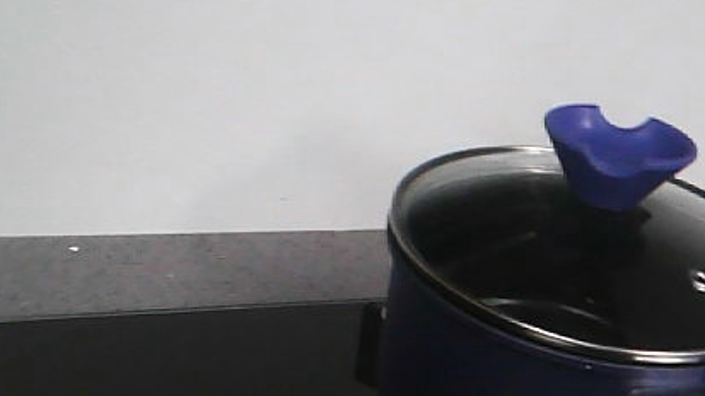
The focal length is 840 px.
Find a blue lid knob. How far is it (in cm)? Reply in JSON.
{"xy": [613, 166], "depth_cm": 31.4}
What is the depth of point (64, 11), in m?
0.479
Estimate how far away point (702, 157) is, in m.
0.692
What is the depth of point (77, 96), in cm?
50.6
